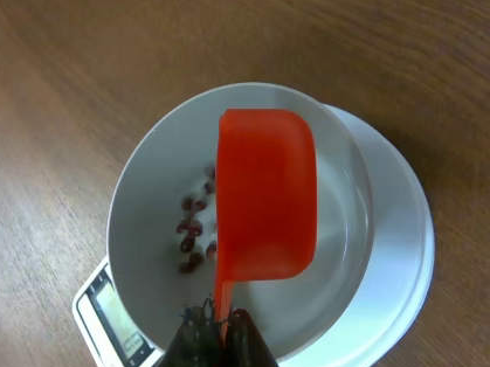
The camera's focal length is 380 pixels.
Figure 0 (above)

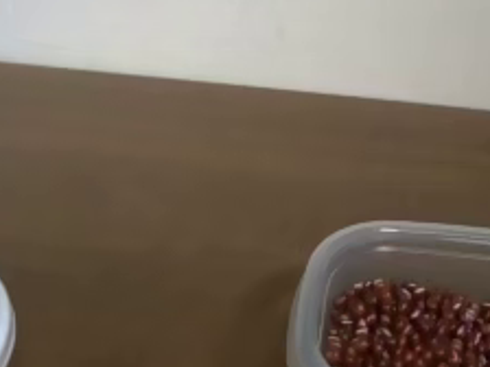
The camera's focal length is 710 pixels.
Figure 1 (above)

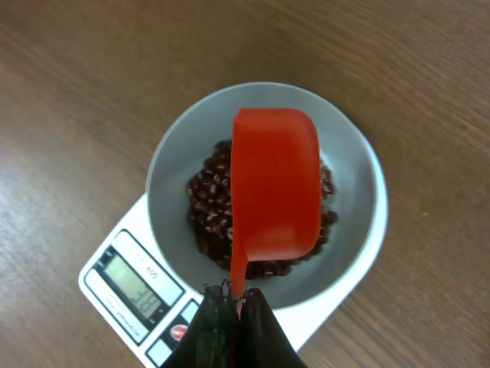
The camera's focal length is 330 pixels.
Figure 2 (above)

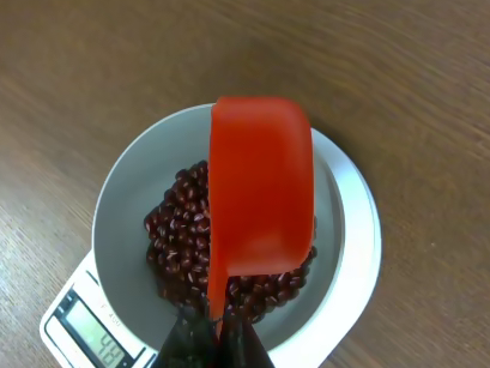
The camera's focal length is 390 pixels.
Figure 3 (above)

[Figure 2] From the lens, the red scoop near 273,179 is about 10.0 cm away.
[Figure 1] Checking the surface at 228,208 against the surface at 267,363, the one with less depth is the surface at 267,363.
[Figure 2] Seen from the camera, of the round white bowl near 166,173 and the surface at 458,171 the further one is the surface at 458,171.
